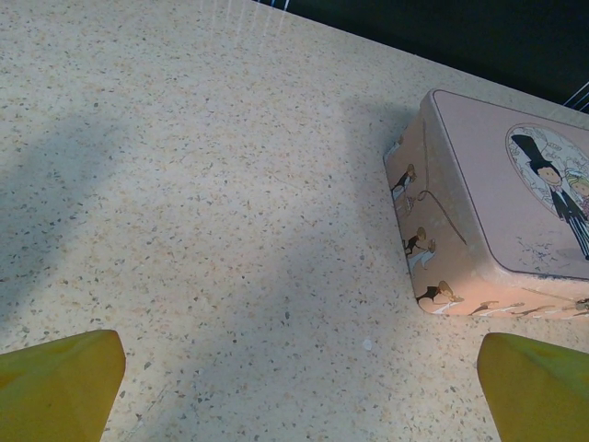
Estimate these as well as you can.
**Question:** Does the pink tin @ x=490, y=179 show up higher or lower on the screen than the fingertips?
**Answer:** higher

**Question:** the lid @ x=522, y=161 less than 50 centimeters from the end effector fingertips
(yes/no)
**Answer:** yes

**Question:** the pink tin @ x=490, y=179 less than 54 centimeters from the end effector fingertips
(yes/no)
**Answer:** yes

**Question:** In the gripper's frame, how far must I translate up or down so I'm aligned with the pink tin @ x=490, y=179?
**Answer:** 2.2 centimeters down

